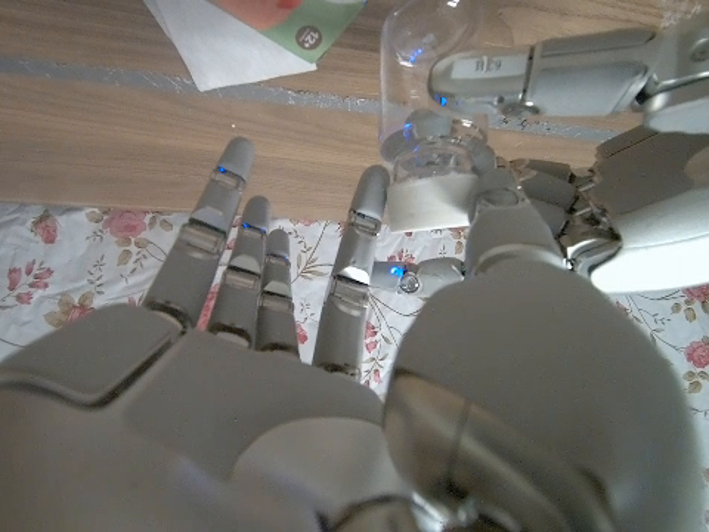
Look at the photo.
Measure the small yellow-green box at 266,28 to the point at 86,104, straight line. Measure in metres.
0.255
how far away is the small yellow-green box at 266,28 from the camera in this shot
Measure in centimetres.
13.9
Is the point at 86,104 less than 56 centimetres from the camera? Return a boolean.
true
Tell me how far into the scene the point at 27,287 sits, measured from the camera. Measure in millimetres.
410
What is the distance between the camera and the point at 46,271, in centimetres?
42.4
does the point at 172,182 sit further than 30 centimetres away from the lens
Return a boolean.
true
